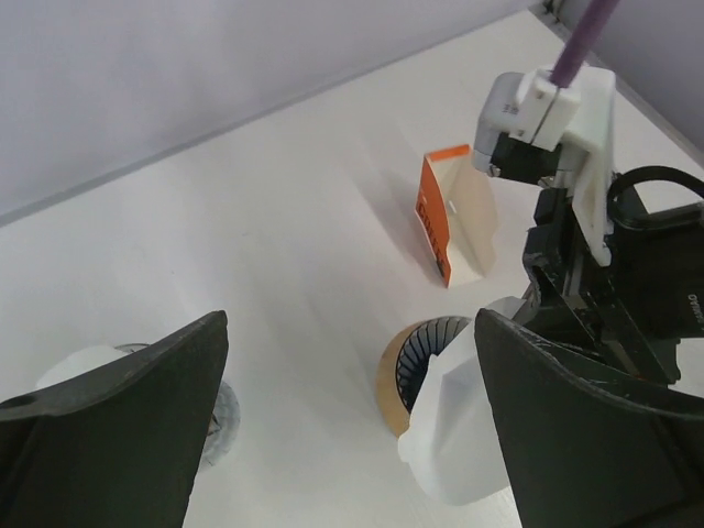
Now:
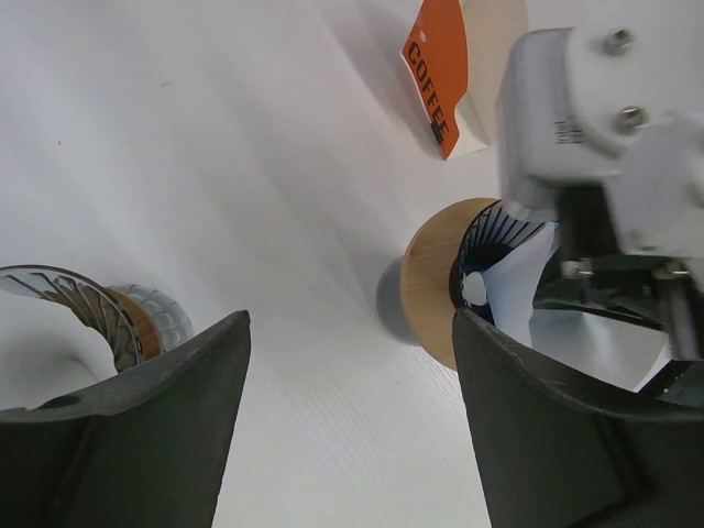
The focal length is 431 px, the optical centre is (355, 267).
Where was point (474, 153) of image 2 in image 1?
[473, 283]
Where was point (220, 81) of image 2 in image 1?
[281, 232]
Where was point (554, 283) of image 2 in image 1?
moved
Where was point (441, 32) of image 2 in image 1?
[432, 198]
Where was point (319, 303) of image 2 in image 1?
[336, 397]
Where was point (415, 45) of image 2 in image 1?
[421, 205]
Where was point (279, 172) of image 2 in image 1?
[316, 295]
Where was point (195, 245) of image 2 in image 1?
[249, 346]
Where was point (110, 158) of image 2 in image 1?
[202, 282]
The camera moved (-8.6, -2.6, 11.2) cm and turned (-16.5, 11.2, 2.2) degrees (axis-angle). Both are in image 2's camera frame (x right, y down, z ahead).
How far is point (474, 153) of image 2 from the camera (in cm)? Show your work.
Match in image 1: (473, 283)
Lens distortion: small
Without the rotation = (473, 283) rotated by (16.5, -11.2, -2.2) degrees = (386, 155)
Disparity in x = 386 - 474 = -88 px
Pixels from centre = 386 - 355 = 31 px
Depth = (focal length · move right - pixels from centre · move ahead) / disparity = (431 · (-8.6) - 31 · 11.2) / (-88) = (-3706.6 - 347.2) / (-88) = -4053.8 / (-88) = 46.1 cm
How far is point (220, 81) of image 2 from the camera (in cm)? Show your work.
Match in image 1: (281, 232)
Lens distortion: small
Without the rotation = (281, 232) rotated by (16.5, -11.2, -2.2) degrees = (177, 99)
Disparity in x = 177 - 220 = -43 px
Pixels from centre = 177 - 355 = -178 px
Depth = (focal length · move right - pixels from centre · move ahead) / disparity = (431 · (-8.6) - (-178) · 11.2) / (-43) = (-3706.6 - (-1993.6)) / (-43) = -1713 / (-43) = 39.8 cm
